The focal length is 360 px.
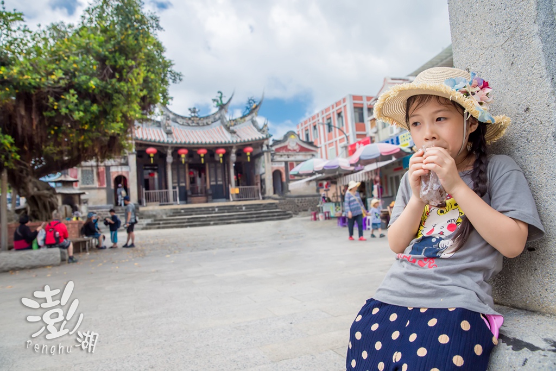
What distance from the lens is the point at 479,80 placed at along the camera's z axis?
1268 mm

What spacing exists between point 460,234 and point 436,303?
0.25 meters

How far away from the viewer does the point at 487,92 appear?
1266mm

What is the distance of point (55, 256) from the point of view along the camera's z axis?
7.15 meters

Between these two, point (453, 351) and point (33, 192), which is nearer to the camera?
point (453, 351)

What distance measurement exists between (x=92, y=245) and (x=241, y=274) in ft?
25.6

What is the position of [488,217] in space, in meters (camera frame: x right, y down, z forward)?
(0.66, 0.10, 1.12)

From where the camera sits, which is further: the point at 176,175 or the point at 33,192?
the point at 176,175

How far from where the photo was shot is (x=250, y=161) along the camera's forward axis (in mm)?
25969

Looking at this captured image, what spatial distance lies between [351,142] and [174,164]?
15007 millimetres

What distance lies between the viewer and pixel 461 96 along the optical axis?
1192mm

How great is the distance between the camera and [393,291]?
1.26 meters

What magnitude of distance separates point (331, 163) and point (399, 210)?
498 inches

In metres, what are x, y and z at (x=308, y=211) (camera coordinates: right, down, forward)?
(1.96, 1.63, 22.91)

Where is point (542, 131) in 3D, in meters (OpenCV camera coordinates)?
(0.89, -0.18, 1.21)

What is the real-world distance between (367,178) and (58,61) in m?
12.3

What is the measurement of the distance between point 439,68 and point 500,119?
295 millimetres

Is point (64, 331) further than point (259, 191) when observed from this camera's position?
No

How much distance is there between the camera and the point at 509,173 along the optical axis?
1196 mm

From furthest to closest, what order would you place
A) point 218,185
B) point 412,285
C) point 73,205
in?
1. point 218,185
2. point 73,205
3. point 412,285

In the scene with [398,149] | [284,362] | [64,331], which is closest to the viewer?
[284,362]

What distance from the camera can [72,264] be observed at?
7.35 m

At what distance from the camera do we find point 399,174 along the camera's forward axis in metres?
18.2
